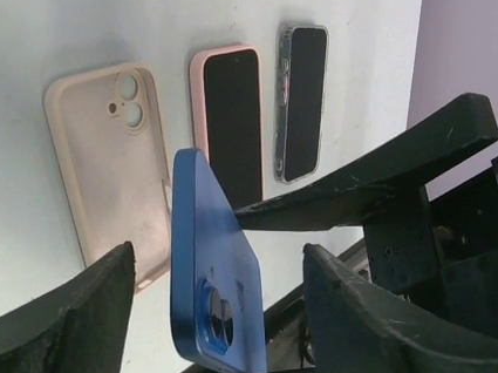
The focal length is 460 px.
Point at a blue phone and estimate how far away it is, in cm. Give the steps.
Pixel: (216, 286)
Opposite edges: (208, 163), (220, 371)
Span in the image = √((220 - 208)² + (371 - 163)²) = 208 px
True span ≈ 7.6 cm
Depth = focal length · true span / span in the image = 460 · 7.6 / 208 = 16.8 cm
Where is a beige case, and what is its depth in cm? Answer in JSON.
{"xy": [113, 157], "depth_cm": 29.1}
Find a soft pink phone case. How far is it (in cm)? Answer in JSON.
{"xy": [200, 58], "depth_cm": 32.4}
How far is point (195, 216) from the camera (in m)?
0.147
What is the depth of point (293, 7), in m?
0.419
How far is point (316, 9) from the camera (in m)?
0.452
